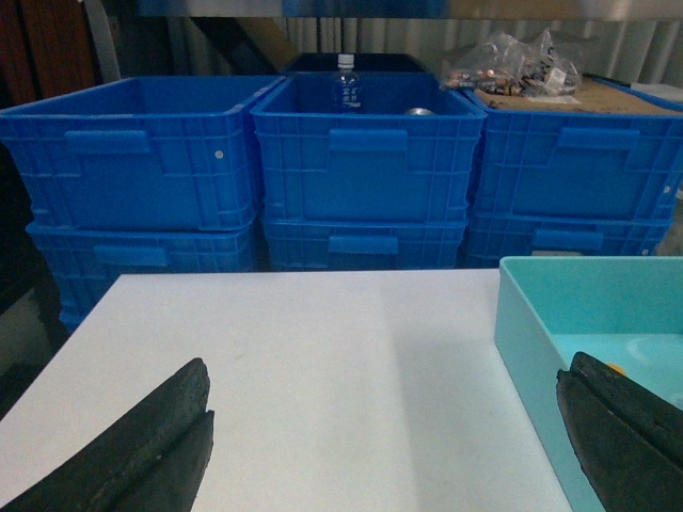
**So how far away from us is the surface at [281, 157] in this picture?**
Around 23.4 in.

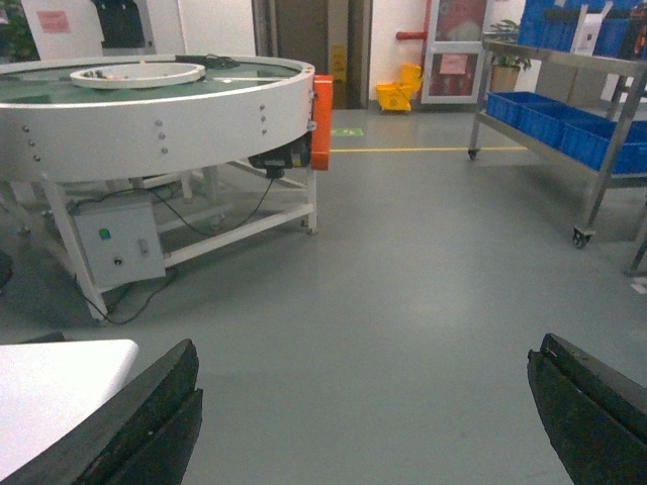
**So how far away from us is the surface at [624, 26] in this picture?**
Around 80.0 in.

